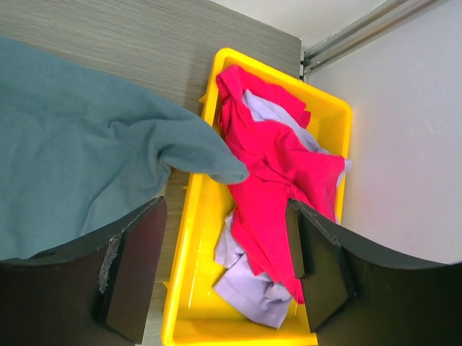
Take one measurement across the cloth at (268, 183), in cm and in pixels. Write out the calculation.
Real size ≈ 14.2 cm
Edges: (229, 188), (337, 176)
Apparent size = sqrt((337 - 229)^2 + (188 - 176)^2) = 109 px
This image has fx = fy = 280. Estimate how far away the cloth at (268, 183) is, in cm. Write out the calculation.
Depth = focal length * real size / apparent size = 280 * 14.2 / 109 = 36.5 cm
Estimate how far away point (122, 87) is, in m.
0.338
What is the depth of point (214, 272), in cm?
39.7
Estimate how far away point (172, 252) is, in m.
0.375
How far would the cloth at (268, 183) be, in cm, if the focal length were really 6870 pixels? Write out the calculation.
Depth = focal length * real size / apparent size = 6870 * 14.2 / 109 = 895.0 cm
